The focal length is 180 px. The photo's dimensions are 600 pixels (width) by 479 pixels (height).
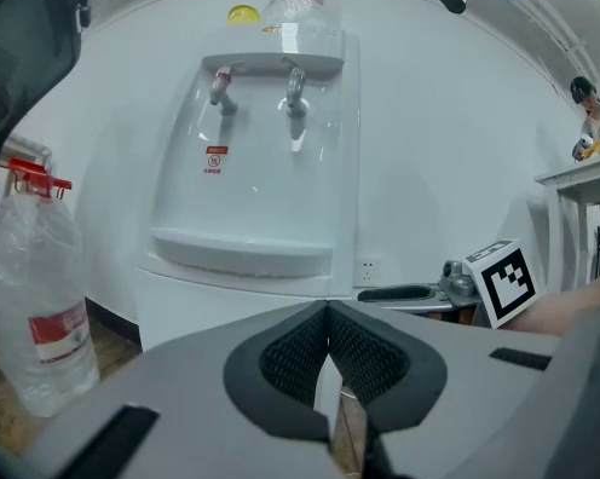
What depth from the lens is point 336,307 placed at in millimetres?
100

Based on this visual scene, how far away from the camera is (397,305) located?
0.17m

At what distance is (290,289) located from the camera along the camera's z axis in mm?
207

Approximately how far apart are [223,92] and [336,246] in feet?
0.84

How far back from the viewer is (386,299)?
21.3 centimetres

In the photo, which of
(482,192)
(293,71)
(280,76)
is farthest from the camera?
(482,192)

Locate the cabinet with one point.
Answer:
[226, 311]

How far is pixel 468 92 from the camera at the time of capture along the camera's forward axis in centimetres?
44.3

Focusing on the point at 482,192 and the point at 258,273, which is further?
the point at 482,192

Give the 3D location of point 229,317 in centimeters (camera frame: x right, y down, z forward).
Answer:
(-8.6, 9.5, 21.5)

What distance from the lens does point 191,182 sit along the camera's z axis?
0.24m

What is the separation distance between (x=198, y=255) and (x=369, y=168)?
48.5 cm

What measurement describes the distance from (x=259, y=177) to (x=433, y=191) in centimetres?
54.2

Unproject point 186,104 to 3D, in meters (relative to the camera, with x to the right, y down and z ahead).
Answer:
(-0.183, -0.200, 0.217)

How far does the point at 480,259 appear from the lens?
12.9cm

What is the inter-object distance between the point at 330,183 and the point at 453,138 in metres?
0.63

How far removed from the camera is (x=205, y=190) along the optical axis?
241 mm

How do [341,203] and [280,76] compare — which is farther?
[280,76]
